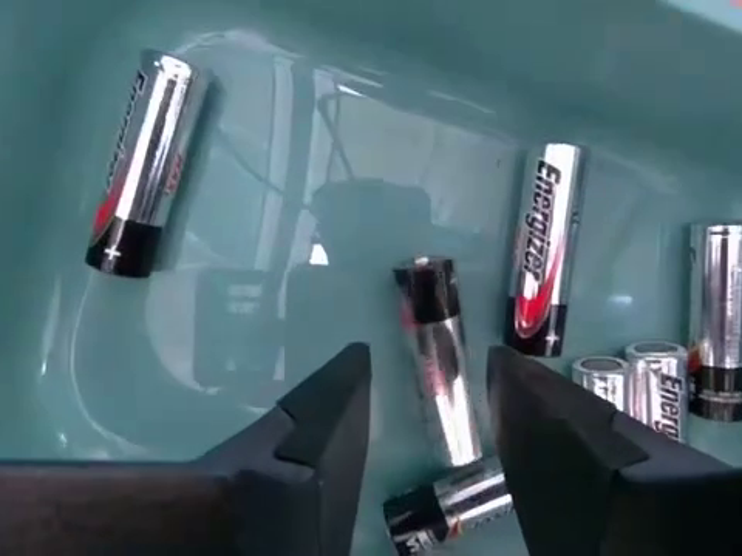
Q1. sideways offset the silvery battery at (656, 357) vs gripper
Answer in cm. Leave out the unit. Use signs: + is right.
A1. 5.6

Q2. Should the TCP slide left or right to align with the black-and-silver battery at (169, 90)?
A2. left

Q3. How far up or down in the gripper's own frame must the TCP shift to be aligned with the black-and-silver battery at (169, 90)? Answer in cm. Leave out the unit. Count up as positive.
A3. 5.8

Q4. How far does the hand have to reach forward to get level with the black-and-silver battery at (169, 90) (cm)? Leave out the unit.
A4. 2.1

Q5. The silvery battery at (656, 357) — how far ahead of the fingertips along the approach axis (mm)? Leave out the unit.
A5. 12

